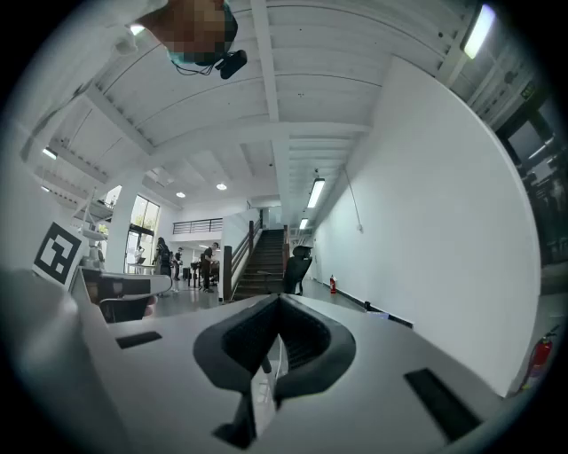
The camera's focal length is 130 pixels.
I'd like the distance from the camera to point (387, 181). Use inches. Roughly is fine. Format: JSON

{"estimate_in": 50}

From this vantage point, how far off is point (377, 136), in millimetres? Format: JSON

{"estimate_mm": 1240}

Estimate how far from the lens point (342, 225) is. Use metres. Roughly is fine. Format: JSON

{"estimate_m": 2.71}

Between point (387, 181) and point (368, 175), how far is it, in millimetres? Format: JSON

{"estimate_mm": 398}

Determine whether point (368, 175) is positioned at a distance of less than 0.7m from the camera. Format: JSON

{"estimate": false}

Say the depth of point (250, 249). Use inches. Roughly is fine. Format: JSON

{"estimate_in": 173}

